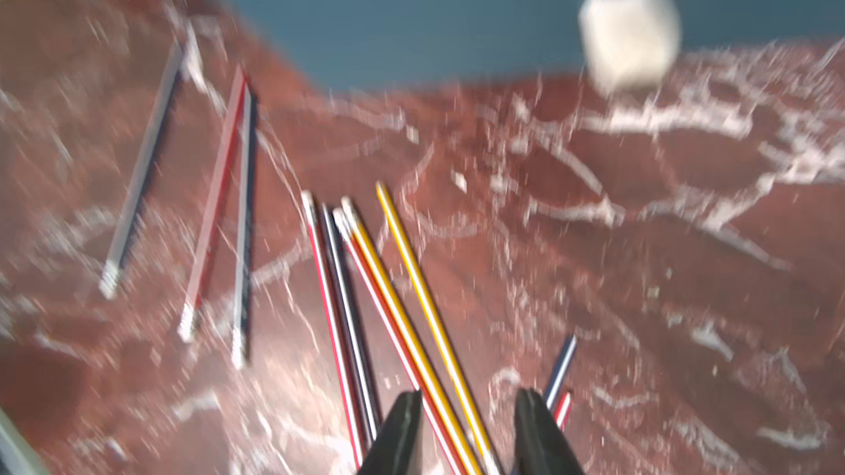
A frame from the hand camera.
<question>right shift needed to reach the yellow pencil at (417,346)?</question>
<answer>No.</answer>
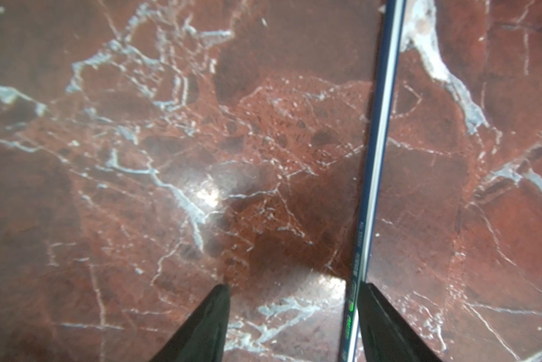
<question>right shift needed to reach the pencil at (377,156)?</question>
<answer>Yes.</answer>
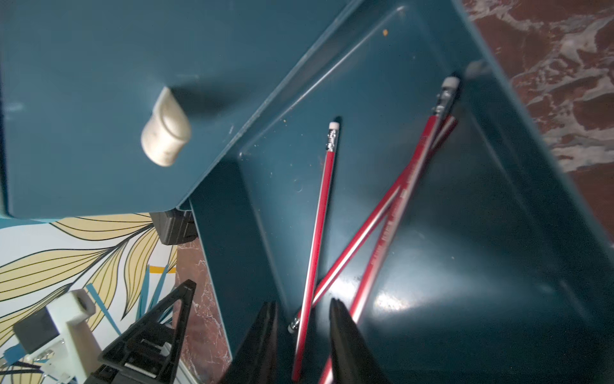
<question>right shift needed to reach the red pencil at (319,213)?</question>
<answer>Yes.</answer>
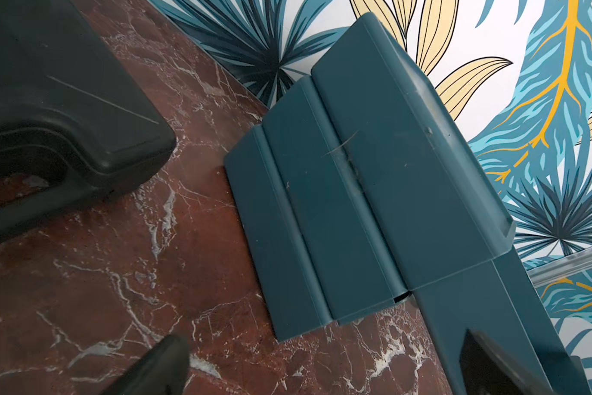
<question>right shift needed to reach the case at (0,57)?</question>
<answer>No.</answer>
